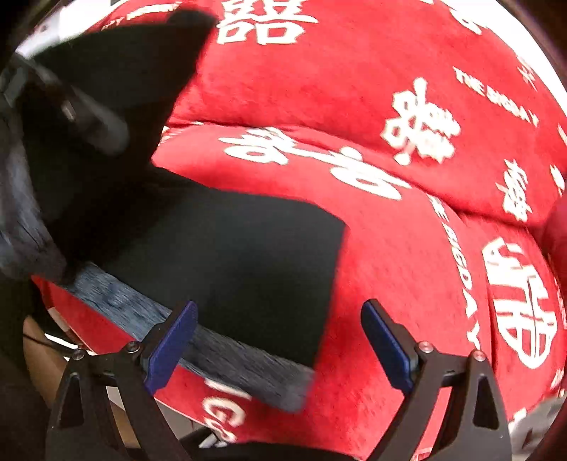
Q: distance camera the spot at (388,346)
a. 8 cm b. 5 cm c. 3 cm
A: a.
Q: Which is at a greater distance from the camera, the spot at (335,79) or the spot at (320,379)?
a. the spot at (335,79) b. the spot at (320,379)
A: a.
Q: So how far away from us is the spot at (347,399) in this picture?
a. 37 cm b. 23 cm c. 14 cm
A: c.
